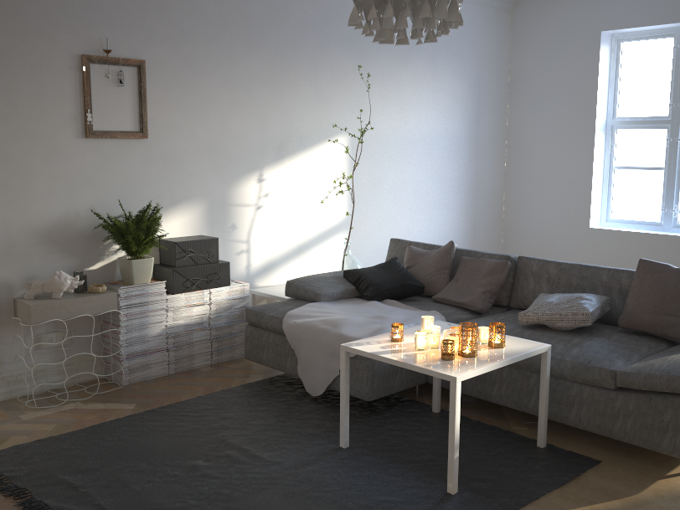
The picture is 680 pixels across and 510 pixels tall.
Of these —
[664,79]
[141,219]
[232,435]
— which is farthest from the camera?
[664,79]

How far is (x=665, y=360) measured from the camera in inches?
131

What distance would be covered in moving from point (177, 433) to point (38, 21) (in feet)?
7.72

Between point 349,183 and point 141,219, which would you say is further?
point 349,183

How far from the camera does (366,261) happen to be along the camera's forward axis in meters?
6.08

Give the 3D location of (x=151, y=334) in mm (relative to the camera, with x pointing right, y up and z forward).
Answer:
(-1138, -480, 4485)

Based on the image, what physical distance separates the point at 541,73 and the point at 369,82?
1.96 meters

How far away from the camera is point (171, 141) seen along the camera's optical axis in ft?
15.5

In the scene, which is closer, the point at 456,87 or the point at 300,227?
the point at 300,227

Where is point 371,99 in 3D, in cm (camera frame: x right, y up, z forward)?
(25, 124, 591)

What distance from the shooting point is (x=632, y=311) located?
387 centimetres

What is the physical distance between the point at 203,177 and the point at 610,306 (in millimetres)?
2661

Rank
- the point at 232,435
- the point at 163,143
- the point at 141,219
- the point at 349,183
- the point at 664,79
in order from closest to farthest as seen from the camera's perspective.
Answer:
1. the point at 232,435
2. the point at 141,219
3. the point at 163,143
4. the point at 349,183
5. the point at 664,79

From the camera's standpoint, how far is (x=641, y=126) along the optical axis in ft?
21.3

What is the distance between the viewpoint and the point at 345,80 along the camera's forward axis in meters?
5.70

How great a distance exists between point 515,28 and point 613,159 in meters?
1.55

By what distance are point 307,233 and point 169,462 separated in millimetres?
2582

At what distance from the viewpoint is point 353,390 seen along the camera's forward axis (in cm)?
392

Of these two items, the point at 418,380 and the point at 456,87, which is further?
the point at 456,87

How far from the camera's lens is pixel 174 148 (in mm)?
4752

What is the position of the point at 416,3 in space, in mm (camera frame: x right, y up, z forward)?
(218, 715, 2122)

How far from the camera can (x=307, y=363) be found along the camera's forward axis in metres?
4.13

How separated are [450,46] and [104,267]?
12.0 feet
